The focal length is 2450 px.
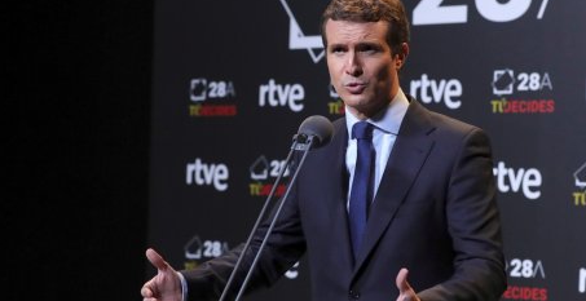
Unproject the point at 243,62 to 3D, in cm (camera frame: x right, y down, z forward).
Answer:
(-23, -41, 1143)

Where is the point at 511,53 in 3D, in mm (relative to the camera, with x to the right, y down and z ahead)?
(884, -392, 9902)

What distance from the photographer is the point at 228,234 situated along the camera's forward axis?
11498mm

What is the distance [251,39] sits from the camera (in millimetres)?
11410

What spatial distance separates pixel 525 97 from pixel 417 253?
166 inches

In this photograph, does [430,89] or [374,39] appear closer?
[374,39]

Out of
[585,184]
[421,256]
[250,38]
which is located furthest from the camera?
[250,38]

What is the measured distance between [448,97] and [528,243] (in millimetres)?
800

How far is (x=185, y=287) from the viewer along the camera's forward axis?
5708 mm

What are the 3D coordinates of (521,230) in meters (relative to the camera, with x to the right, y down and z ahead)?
(0.92, 0.32, 9.83)

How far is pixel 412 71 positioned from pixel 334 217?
15.2 feet

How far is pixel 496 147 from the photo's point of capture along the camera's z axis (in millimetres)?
10020

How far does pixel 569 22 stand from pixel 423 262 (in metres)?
4.11

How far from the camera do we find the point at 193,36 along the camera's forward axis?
11.8 meters

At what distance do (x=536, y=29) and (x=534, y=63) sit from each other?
5.8 inches

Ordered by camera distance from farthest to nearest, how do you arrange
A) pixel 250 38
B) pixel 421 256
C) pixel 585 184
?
1. pixel 250 38
2. pixel 585 184
3. pixel 421 256

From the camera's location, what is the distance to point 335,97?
10.9m

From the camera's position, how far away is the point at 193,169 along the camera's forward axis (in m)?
11.7

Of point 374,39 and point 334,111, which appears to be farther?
point 334,111

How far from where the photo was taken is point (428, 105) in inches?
408

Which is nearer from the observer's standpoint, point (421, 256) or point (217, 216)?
point (421, 256)

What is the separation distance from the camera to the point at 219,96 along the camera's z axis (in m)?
11.6

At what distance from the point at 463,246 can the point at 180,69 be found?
20.8 feet
